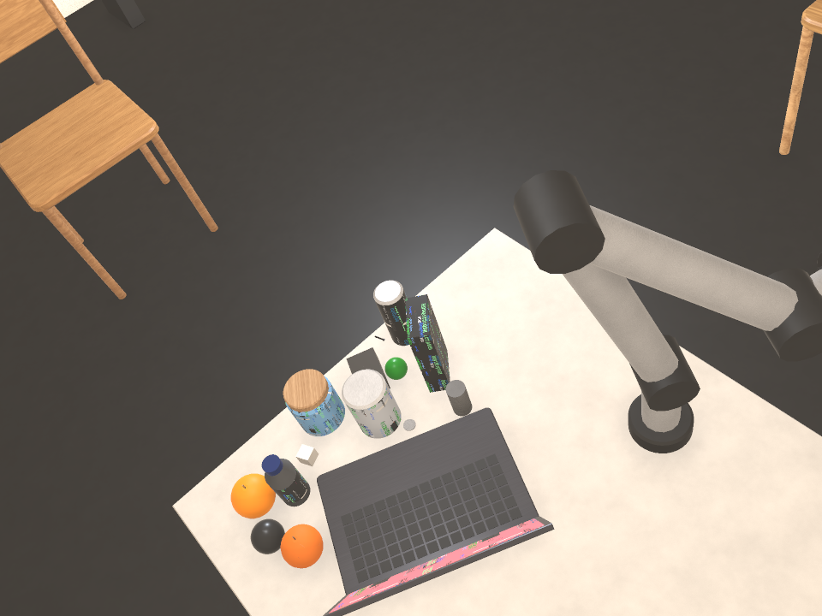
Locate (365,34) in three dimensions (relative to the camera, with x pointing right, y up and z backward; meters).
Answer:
(-0.188, 1.123, -3.163)

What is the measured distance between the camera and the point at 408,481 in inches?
48.23

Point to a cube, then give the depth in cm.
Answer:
(306, 455), 128.2 cm

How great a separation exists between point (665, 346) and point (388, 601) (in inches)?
21.45

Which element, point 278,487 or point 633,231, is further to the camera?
point 278,487

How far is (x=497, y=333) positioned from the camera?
1.37 meters

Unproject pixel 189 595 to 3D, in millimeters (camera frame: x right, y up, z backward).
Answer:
(-546, -708, -1900)

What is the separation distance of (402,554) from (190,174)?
210.3cm

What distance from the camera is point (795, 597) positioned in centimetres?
101.2

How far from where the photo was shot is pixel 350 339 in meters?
2.25

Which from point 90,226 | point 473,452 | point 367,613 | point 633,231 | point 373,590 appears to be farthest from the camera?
point 90,226

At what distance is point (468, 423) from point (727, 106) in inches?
67.42

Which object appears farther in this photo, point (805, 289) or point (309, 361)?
point (309, 361)

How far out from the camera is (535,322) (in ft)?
4.47

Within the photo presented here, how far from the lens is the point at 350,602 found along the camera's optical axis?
98.4 cm

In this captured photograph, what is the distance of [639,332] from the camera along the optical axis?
932 mm

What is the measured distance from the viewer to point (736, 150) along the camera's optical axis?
2334 mm

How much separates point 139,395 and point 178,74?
5.352 feet

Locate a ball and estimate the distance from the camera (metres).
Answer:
(396, 368), 1.328 metres
